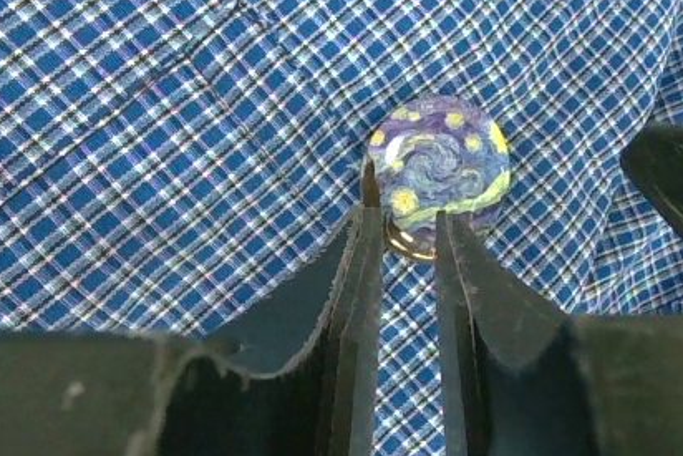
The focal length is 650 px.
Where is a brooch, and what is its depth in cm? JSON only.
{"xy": [440, 171], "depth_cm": 16.1}
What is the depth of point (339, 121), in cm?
15.3
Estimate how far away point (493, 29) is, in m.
0.17
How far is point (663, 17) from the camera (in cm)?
18.9
